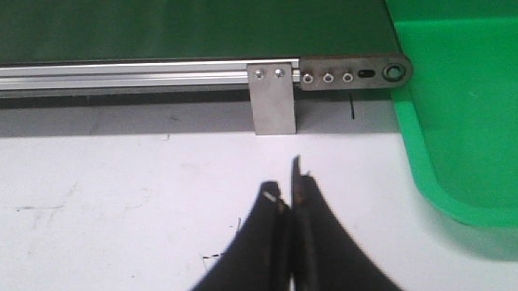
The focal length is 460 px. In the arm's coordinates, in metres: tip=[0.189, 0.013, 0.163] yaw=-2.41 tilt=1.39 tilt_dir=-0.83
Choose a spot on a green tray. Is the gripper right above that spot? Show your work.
Green tray: at (488, 107)
Spot straight below the gripper: below the picture
Gap right in the picture ≈ 0.158 m
Gap up in the picture ≈ 0.234 m
Picture right, in the arm's axes = (cos(yaw), sin(yaw)) = (cos(-2.41), sin(-2.41)) = (-0.744, -0.668)
Picture up, in the arm's axes = (-sin(yaw), cos(yaw)) = (0.668, -0.744)
Move = gap right × picture right + gap up × picture up = 0.158 × (-0.744, -0.668) + 0.234 × (0.668, -0.744) = (0.039, -0.280) m
Target = tip + move = (0.189, 0.013) + (0.039, -0.280) = (0.228, -0.267) m
Distance to move = √(0.039² + (-0.280)²) = 0.283 m
Lined up (within 0.02 m)? 0.283 ≥ 0.02, so no
